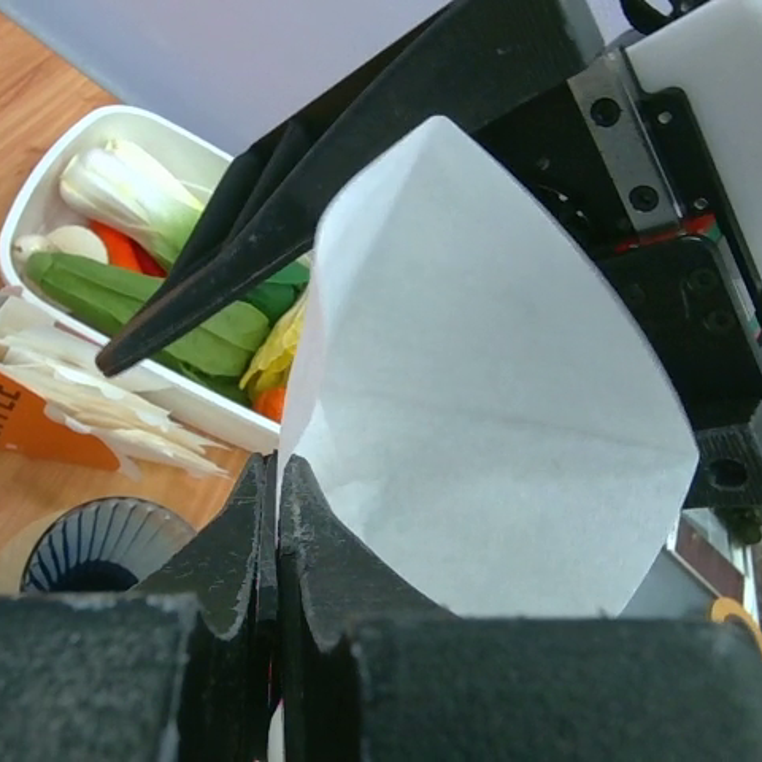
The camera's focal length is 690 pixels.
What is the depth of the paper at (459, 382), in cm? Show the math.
Physical span ≈ 9.3 cm
Edges: (318, 231), (642, 578)
Span in pixels = √((642 − 318)² + (578 − 231)²) = 475 px
Depth = focal length × physical span / span in pixels = 690 × 9.3 / 475 = 13.5 cm
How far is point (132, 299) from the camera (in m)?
0.54
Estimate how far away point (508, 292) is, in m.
0.14
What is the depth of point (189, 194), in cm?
68.1
